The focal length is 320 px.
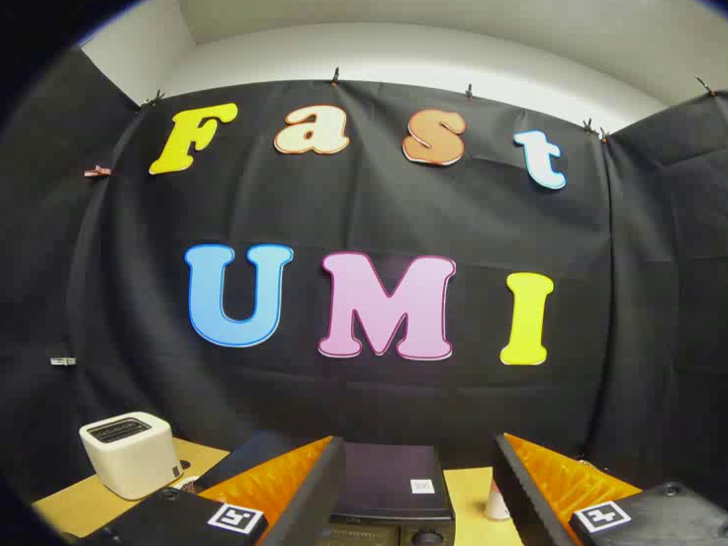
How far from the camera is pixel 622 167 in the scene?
0.919 metres

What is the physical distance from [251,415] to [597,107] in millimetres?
2082

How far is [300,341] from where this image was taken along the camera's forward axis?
0.827 metres

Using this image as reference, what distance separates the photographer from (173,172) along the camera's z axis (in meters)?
0.938

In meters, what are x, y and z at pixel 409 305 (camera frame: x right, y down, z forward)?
(0.121, 0.097, 0.850)

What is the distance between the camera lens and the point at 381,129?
979 millimetres

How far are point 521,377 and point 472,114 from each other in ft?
3.467

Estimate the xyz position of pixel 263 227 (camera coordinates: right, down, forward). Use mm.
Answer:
(-291, -155, 898)

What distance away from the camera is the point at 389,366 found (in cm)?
81.5

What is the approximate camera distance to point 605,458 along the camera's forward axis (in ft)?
2.275

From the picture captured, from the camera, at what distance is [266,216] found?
2.970 feet

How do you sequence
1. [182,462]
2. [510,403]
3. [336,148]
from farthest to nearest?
1. [336,148]
2. [510,403]
3. [182,462]

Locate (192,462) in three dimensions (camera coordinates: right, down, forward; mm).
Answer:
(-492, 542, 629)

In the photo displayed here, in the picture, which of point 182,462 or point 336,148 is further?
point 336,148

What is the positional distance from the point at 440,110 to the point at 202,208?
2.896 feet

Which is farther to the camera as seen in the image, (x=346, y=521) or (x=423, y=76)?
(x=423, y=76)

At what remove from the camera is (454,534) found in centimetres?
23.4

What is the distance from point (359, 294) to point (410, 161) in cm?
50.1

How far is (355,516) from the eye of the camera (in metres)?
0.254

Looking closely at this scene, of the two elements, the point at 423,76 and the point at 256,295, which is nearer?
the point at 256,295

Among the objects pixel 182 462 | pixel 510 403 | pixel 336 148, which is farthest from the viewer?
pixel 336 148

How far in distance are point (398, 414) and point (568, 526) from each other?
82.1 centimetres

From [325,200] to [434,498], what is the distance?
0.854 m
